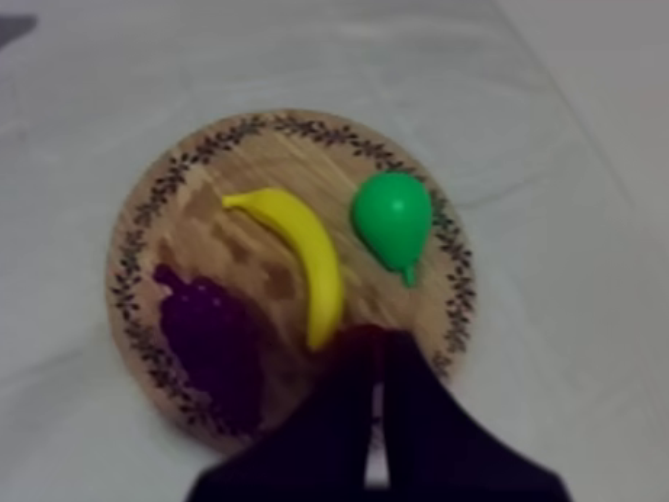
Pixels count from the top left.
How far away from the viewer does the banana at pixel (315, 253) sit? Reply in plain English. Depth: 43.4 centimetres.
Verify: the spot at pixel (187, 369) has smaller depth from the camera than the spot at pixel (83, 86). Yes
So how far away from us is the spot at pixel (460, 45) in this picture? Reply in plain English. Estimated at 57.0 centimetres.
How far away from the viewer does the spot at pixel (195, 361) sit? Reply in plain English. About 38.4 centimetres.
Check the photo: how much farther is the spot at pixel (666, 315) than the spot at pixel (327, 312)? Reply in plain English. The spot at pixel (666, 315) is 7.5 centimetres farther back.
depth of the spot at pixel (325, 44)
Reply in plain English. It's 54.4 centimetres away.
